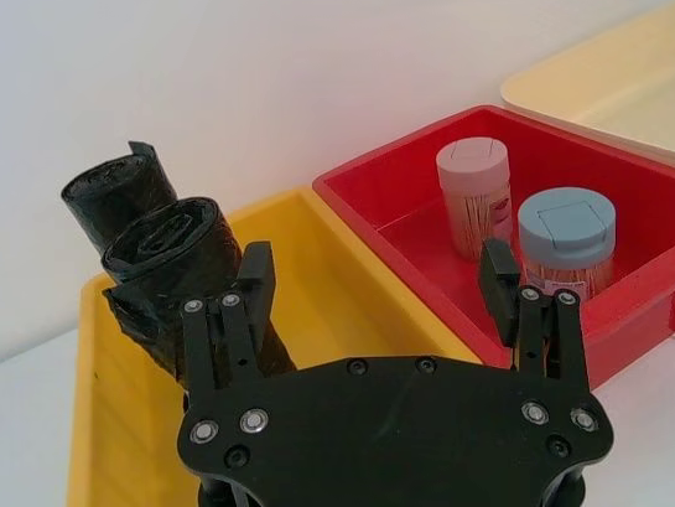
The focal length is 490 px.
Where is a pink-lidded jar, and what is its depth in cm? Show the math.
Pixel: (477, 203)
Endpoints: (445, 203), (509, 194)
Apparent span = √((509 - 445)² + (203 - 194)²) = 65 px
True span ≈ 4.8 cm
Distance from the camera = focal length · true span / apparent span = 490 · 4.8 / 65 = 36.2 cm
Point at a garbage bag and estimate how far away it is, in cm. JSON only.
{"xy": [167, 253], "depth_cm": 17.0}
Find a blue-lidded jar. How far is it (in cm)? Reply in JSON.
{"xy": [569, 237], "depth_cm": 25.7}
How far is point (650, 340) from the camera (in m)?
0.289
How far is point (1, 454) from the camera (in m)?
0.335
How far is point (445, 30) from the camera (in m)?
0.483
